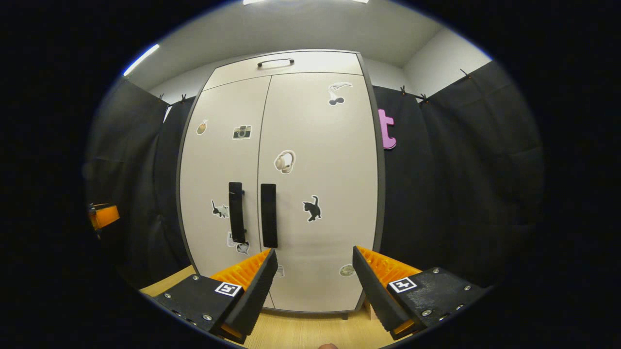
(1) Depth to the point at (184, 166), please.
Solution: 333 millimetres
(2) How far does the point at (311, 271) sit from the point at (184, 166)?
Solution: 461 millimetres
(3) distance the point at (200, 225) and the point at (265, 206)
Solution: 225 millimetres
